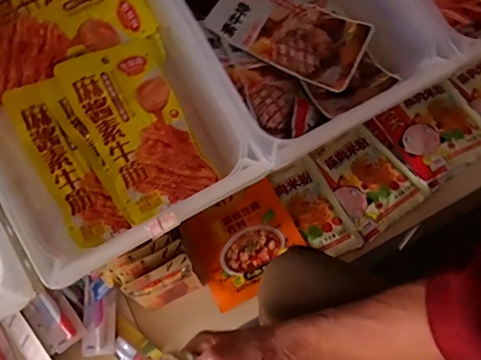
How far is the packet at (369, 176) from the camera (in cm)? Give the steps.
Opposite edges: (341, 135), (397, 219)
Real size ≈ 15.0 cm
Size in the image = √((397 − 341)² + (219 − 135)²) = 101 px
Focal length ≈ 450 px
Depth = focal length × real size / size in the image = 450 × 15.0 / 101 = 66.8 cm
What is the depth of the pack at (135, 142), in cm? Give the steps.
Opposite edges: (97, 50), (176, 203)
Real size ≈ 16.9 cm
Size in the image = √((176 − 97)² + (203 − 50)²) = 172 px
Depth = focal length × real size / size in the image = 450 × 16.9 / 172 = 44.2 cm
